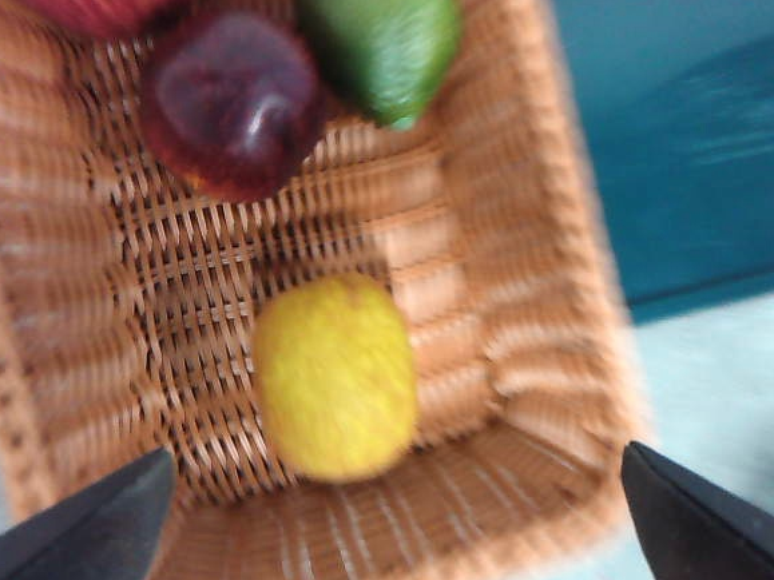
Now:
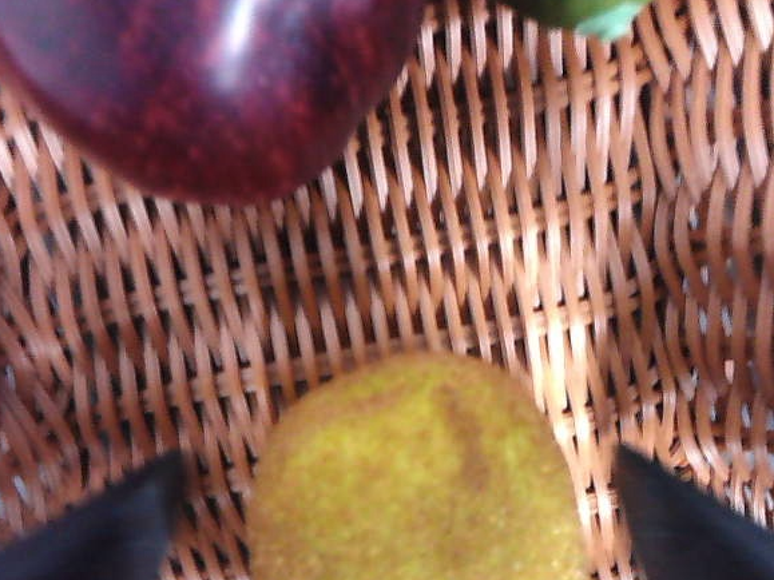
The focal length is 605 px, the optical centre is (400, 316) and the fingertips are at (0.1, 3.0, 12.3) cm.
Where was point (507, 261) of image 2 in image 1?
[377, 243]
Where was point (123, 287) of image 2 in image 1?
[176, 258]
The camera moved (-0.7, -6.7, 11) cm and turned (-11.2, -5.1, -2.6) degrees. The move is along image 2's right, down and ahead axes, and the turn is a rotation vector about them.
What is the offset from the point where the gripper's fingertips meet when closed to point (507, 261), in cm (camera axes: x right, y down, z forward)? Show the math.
Same point in image 1: (377, 243)
Lens distortion: small
Without the rotation = (377, 243) rotated by (11.2, 5.1, 2.6) degrees = (437, 119)
Disparity in y = 119 - 261 = -142 px
Pixels from centre = 119 - 316 = -197 px
Depth = (focal length × move down - pixels from centre × move ahead) / disparity = (605 × (-6.7) - (-197) × 11) / (-142) = (-4053.5 - (-2167)) / (-142) = -1886.5 / (-142) = 13.3 cm
Right of the camera = (x - centre x) × depth / focal length = (507 - 400) × 13.3 / 605 = 2.4 cm
Down from the camera = (y - centre y) × depth / focal length = (261 - 316) × 13.3 / 605 = -1.2 cm
From the fingertips = (right, down, depth) - fingertips = (2.4, -1.2, 13.3) - (0.1, 3.0, 12.3) = (2.3, -4.2, 1.0) cm
Between the fingers? no
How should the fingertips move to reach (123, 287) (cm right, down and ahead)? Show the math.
Same point in image 1: (176, 258)
Lens distortion: small
Without the rotation = (176, 258) rotated by (11.2, 5.1, 2.6) degrees = (234, 129)
Disparity in y = 129 - 287 = -158 px
Pixels from centre = 129 - 316 = -187 px
Depth = (focal length × move down - pixels from centre × move ahead) / disparity = (605 × (-6.7) - (-187) × 11) / (-158) = (-4053.5 - (-2057)) / (-158) = -1996.5 / (-158) = 12.6 cm
Right of the camera = (x - centre x) × depth / focal length = (123 - 400) × 12.6 / 605 = -5.8 cm
Down from the camera = (y - centre y) × depth / focal length = (287 - 316) × 12.6 / 605 = -0.6 cm
From the fingertips = (right, down, depth) - fingertips = (-5.8, -0.6, 12.6) - (0.1, 3.0, 12.3) = (-5.9, -3.6, 0.3) cm
Between the fingers? no
